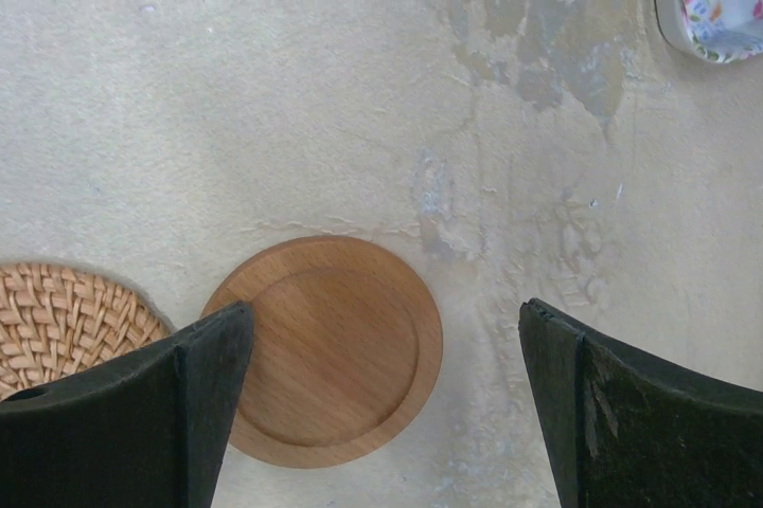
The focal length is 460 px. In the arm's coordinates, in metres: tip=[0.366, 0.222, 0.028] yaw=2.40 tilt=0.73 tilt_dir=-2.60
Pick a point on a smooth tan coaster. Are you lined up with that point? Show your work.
Smooth tan coaster: at (348, 349)
Spot straight below the gripper: (372, 293)
Gap right in the picture ≈ -0.009 m
Gap up in the picture ≈ -0.021 m
Picture right, in the arm's axes = (cos(yaw), sin(yaw)) = (cos(2.40), sin(2.40)) = (-0.737, 0.675)
Picture up, in the arm's axes = (-sin(yaw), cos(yaw)) = (-0.675, -0.737)
Move = gap right · picture right + gap up · picture up = -0.009 · (-0.737, 0.675) + (-0.021) · (-0.675, -0.737) = (0.021, 0.009) m
Goal = tip + move = (0.366, 0.222) + (0.021, 0.009) = (0.387, 0.231) m
Length of the move = √(0.021² + 0.009²) = 0.023 m
Lined up (within 0.02 m)? 0.023 ≥ 0.02, so no
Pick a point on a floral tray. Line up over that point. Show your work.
Floral tray: at (725, 31)
Spot straight below the gripper: (372, 293)
Gap right in the picture ≈ 0.143 m
Gap up in the picture ≈ 0.098 m
Picture right, in the arm's axes = (cos(yaw), sin(yaw)) = (cos(2.40), sin(2.40)) = (-0.737, 0.675)
Picture up, in the arm's axes = (-sin(yaw), cos(yaw)) = (-0.675, -0.737)
Move = gap right · picture right + gap up · picture up = 0.143 · (-0.737, 0.675) + 0.098 · (-0.675, -0.737) = (-0.172, 0.024) m
Goal = tip + move = (0.366, 0.222) + (-0.172, 0.024) = (0.194, 0.246) m
Length of the move = √((-0.172)² + 0.024²) = 0.174 m
Already lined up (within 0.02 m)? 0.174 ≥ 0.02, so no
